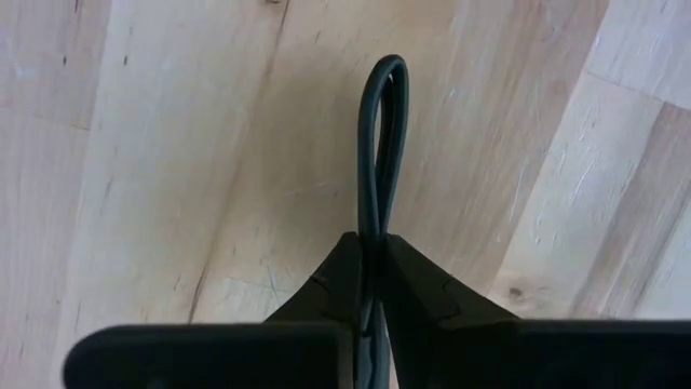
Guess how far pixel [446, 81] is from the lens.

4.0 in

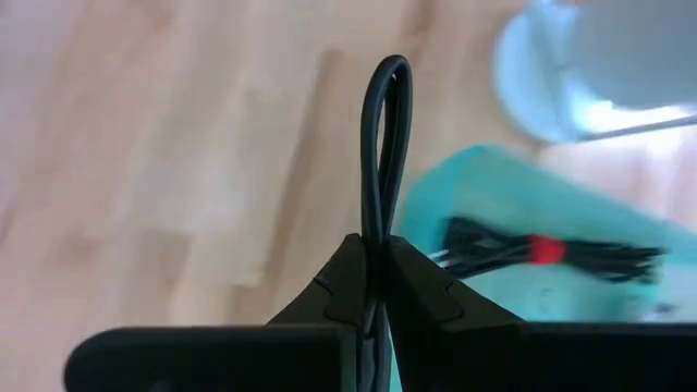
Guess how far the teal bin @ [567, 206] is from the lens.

10.3 in

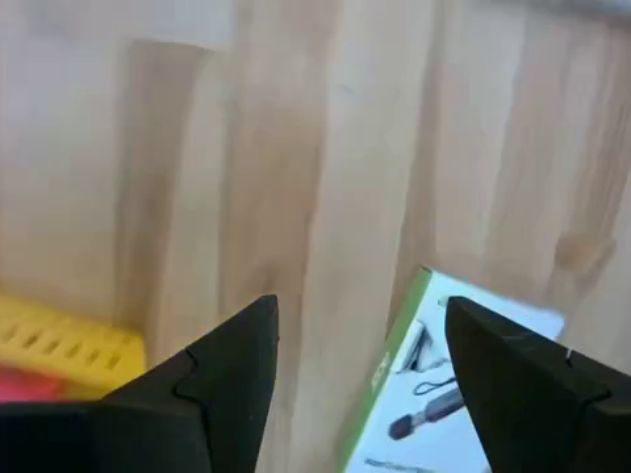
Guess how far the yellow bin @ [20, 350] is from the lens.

7.3 in

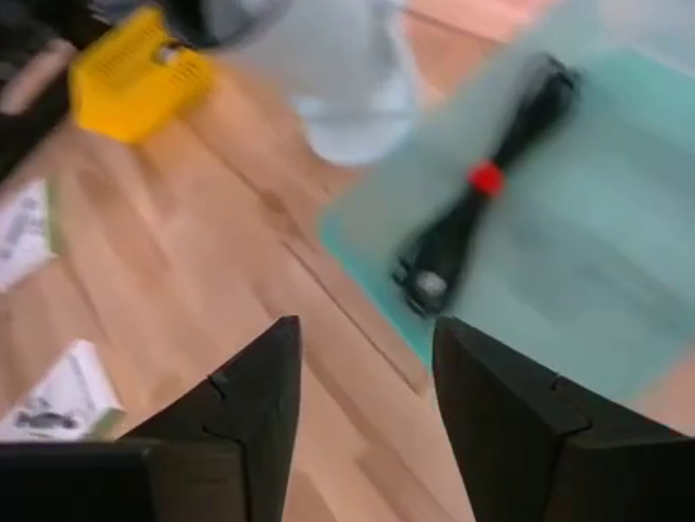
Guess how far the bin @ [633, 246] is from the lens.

11.4 in

